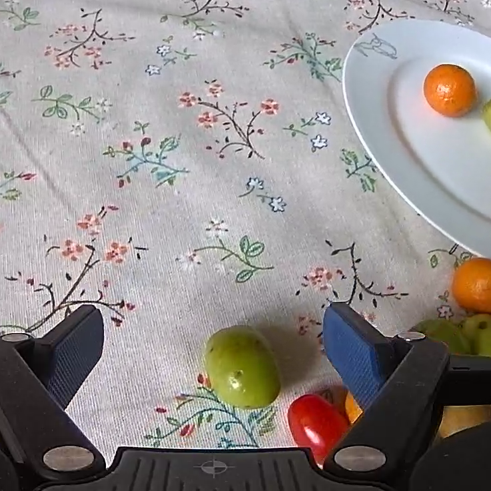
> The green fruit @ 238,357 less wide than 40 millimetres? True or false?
True
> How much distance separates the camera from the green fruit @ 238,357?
173 millimetres
